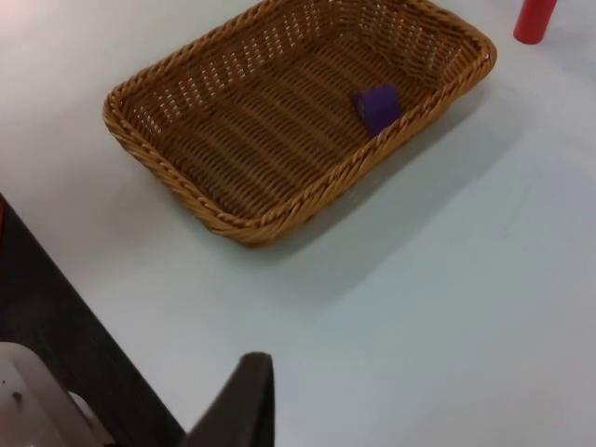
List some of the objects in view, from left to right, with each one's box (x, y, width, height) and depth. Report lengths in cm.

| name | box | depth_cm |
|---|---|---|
| brown wicker basket | [103, 0, 393, 246] | 50.9 |
| purple cube | [351, 85, 49, 53] | 48.5 |
| red cylinder | [513, 0, 44, 45] | 55.7 |

